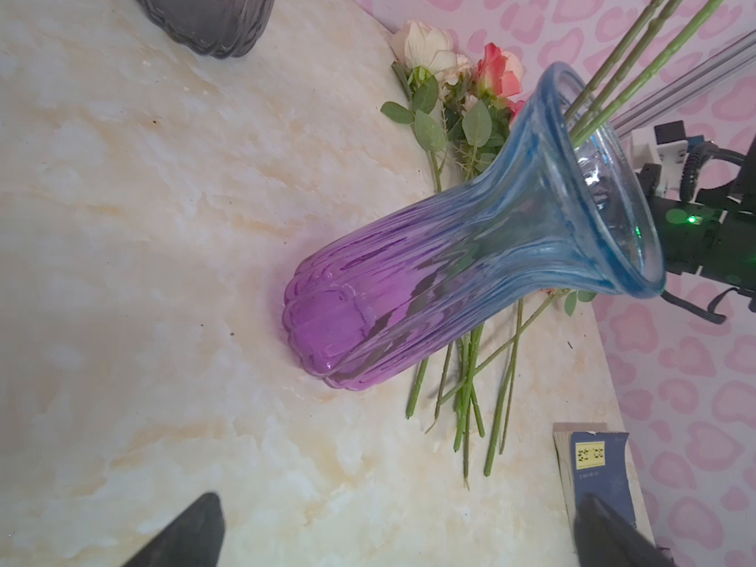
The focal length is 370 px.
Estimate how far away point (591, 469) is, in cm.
50.1
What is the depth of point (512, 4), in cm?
54.8
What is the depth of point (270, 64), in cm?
35.1
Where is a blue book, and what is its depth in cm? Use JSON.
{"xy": [588, 451], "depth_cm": 50.3}
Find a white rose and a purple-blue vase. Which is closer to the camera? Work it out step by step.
White rose: pixel (422, 45), depth ~ 47.5 cm
Purple-blue vase: pixel (548, 222), depth ~ 14.2 cm
Compare the depths: 14.2 < 47.5
Answer: purple-blue vase
